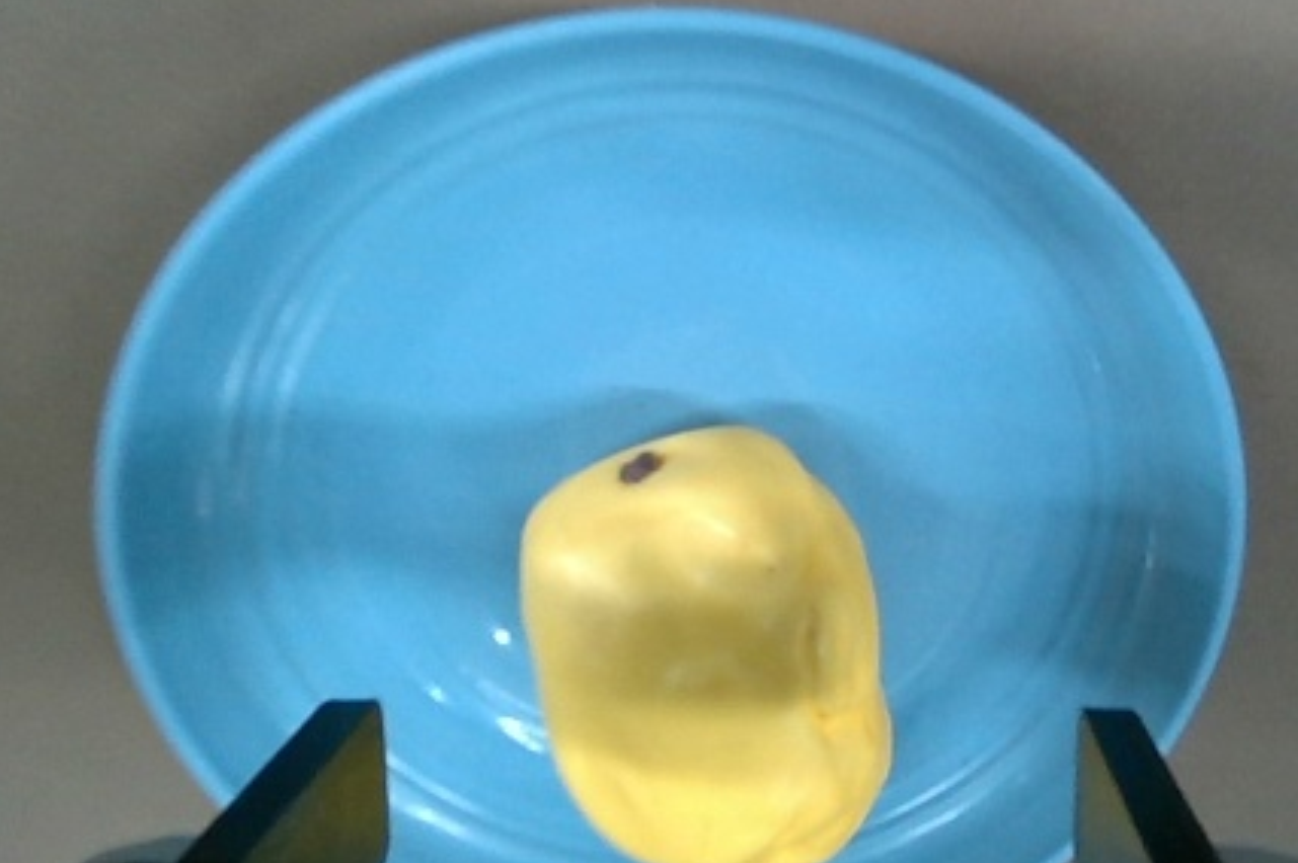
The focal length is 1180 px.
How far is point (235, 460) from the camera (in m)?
0.20
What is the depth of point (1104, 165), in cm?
20.7
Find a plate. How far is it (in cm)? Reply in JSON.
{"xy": [563, 241], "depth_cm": 19.9}
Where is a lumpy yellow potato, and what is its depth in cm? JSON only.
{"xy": [700, 612], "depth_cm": 18.3}
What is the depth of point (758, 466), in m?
0.19
